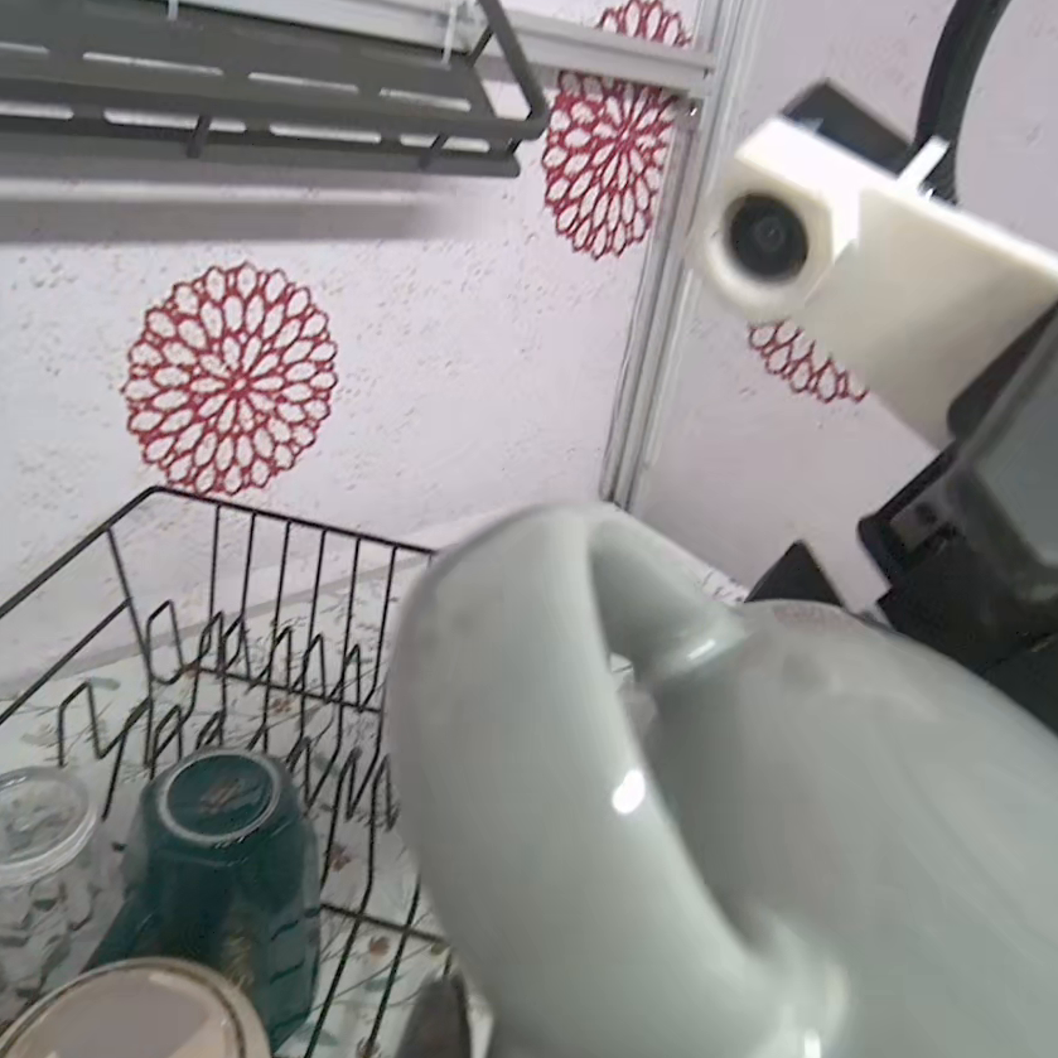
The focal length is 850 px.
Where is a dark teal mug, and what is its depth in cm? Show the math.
Location: (217, 863)
Edge pixels: (123, 856), (318, 915)
Apparent size = √((318 - 123)² + (915 - 856)²) = 204 px
Actual size ≈ 7.9 cm
Distance = focal length × actual size / apparent size = 850 × 7.9 / 204 = 32.9 cm
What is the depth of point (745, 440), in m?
0.883
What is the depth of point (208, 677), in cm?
59.7
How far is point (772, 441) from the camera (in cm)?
86.2
